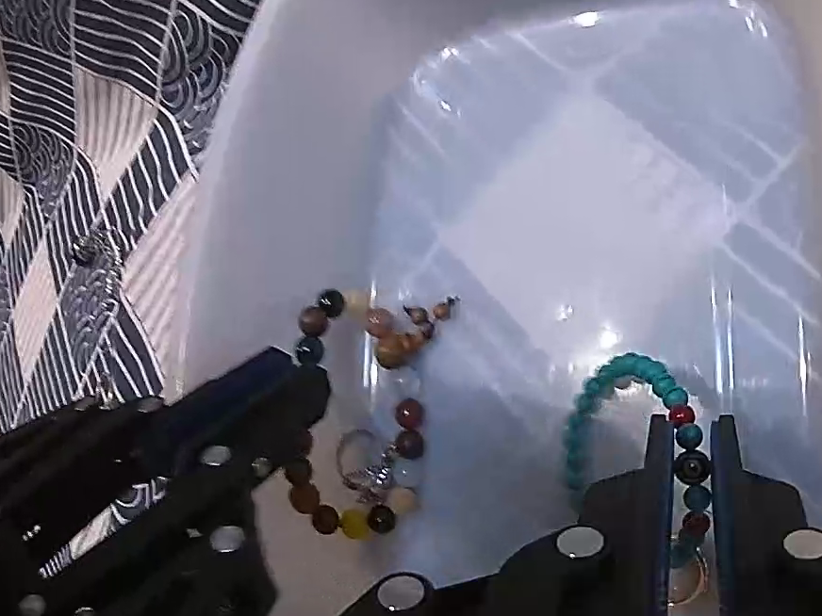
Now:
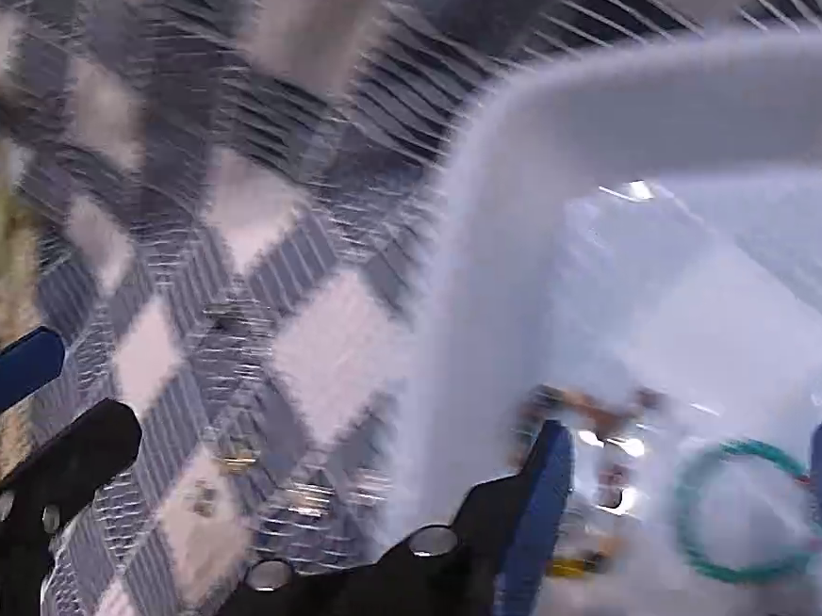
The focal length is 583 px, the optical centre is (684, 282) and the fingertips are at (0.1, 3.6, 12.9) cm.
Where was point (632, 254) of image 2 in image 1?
[482, 120]
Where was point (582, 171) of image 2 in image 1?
[418, 25]
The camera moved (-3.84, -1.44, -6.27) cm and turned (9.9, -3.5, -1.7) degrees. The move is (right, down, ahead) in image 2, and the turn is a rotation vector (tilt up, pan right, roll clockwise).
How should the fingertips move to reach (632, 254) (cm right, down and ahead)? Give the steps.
Match in image 1: (482, 120)
Lens distortion: too large to triangulate
Depth by eye ≈ 27.6 cm
Right of the camera = (x - centre x) * depth / focal length = (632 - 684) * 27.6 / 583 = -2.5 cm
Down from the camera = (y - centre y) * depth / focal length = (254 - 282) * 27.6 / 583 = -1.3 cm
Offset = (right, down, depth) - fingertips = (-2.5, -1.3, 27.6) - (0.1, 3.6, 12.9) = (-2.6, -4.9, 14.7) cm
Between the fingers? no
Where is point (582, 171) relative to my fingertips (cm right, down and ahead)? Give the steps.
Match in image 1: (418, 25)
Lens distortion: too large to triangulate
Depth by eye ≈ 28.3 cm
Right of the camera ≈ -5.1 cm
Down from the camera ≈ -5.5 cm
Offset = (right, down, depth) - fingertips = (-5.1, -5.5, 28.3) - (0.1, 3.6, 12.9) = (-5.2, -9.1, 15.4) cm
Between the fingers? no
